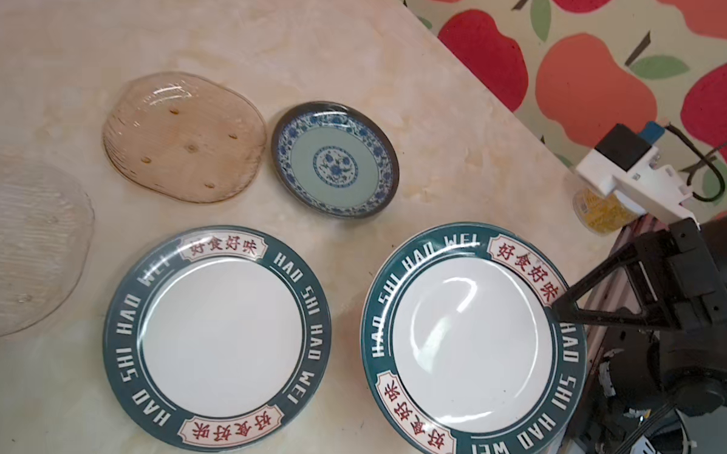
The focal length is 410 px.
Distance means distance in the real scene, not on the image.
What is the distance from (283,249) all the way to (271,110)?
0.585 feet

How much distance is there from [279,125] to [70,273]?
0.790 feet

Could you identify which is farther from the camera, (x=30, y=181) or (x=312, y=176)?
(x=312, y=176)

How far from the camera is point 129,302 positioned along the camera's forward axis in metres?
0.330

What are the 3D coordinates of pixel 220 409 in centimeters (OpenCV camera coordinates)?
(-11.5, 13.8, 32.2)

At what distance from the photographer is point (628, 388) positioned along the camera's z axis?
1.429 ft

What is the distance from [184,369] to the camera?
0.328m

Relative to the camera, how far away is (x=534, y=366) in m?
0.332

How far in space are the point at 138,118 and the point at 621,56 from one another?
62.5 cm

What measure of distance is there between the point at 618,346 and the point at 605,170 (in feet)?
0.863

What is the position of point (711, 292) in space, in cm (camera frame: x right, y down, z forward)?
(21.6, 3.9, 25.0)

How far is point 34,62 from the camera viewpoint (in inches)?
16.23

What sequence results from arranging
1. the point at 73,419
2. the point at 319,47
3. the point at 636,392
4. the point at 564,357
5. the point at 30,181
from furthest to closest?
the point at 319,47, the point at 636,392, the point at 30,181, the point at 564,357, the point at 73,419

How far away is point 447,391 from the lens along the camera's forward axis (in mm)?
317

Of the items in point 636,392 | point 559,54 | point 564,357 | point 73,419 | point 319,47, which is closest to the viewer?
point 73,419

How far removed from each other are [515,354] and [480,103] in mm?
414

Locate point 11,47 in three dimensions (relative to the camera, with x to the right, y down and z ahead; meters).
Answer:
(-0.346, -0.165, 0.411)

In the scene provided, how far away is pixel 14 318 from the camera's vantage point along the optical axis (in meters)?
0.309

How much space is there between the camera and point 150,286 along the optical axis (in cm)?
34.3

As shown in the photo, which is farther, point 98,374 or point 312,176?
point 312,176

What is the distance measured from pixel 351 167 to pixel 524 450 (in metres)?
0.321

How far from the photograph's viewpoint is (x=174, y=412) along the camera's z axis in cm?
30.8

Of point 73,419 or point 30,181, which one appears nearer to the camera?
point 73,419
